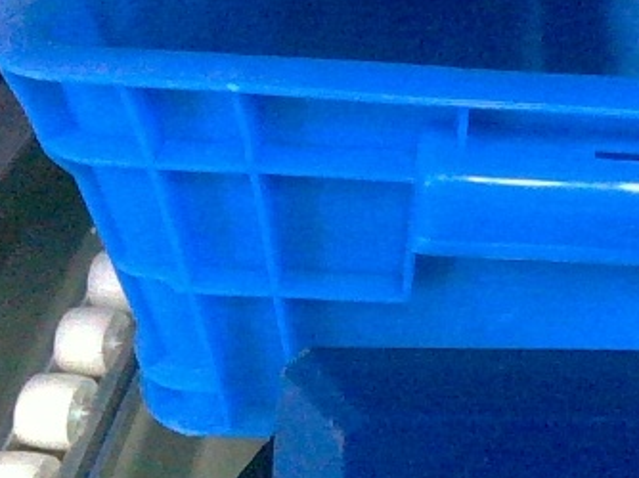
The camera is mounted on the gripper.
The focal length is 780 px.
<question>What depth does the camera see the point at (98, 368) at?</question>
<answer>Somewhere near 34.9 centimetres.</answer>
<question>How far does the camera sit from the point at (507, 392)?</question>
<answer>Close to 6.3 centimetres.</answer>
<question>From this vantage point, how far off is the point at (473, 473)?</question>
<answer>It's roughly 5.9 centimetres from the lens.</answer>
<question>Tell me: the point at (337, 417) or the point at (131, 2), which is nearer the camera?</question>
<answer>Pretty sure it's the point at (337, 417).</answer>
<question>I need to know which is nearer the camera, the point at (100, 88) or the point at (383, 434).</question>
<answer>The point at (383, 434) is in front.</answer>
